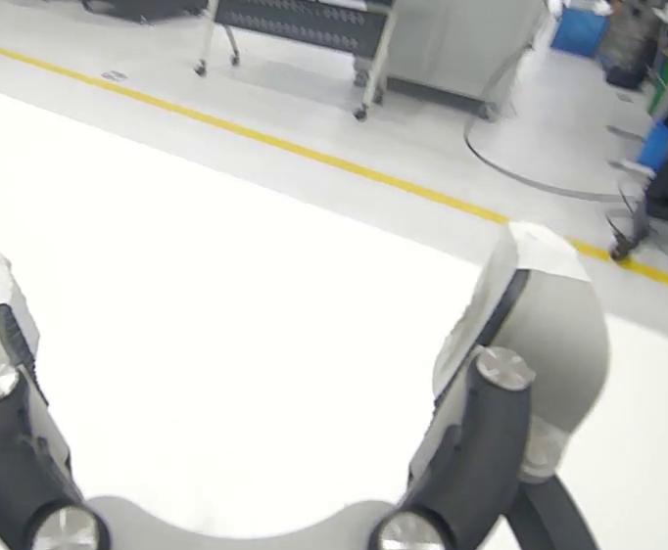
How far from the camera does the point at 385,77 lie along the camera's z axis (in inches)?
128.93

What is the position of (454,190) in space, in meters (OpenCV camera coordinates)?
(0.560, -0.394, 2.302)

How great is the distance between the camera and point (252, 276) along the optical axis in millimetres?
408

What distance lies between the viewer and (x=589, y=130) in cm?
341.2

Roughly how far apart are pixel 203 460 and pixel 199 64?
10.594 feet

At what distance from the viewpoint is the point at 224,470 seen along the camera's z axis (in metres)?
0.274

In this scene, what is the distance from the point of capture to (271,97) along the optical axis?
9.282 feet

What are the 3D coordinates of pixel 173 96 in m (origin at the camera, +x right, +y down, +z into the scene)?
(-0.899, -1.048, 2.553)

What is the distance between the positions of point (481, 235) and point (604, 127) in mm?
2161

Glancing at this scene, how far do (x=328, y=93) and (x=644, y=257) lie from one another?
193.0 cm

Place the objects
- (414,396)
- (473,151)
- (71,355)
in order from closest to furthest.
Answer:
(71,355)
(414,396)
(473,151)

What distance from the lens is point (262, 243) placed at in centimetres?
44.8

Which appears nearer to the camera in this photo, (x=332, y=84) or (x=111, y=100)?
(x=111, y=100)

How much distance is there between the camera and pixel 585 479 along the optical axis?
33.8cm

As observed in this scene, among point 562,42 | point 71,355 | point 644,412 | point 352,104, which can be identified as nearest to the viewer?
point 71,355

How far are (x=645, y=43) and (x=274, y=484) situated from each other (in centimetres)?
596.6

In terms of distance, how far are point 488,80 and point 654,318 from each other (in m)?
1.874

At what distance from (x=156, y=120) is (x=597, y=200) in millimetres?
2214

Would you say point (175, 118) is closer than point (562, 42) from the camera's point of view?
Yes

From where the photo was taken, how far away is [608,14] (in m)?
5.277

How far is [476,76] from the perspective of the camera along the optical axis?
308.1 cm

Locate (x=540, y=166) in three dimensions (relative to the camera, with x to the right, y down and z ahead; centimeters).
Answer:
(109.4, -58.2, 272.2)

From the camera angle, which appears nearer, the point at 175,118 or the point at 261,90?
the point at 175,118
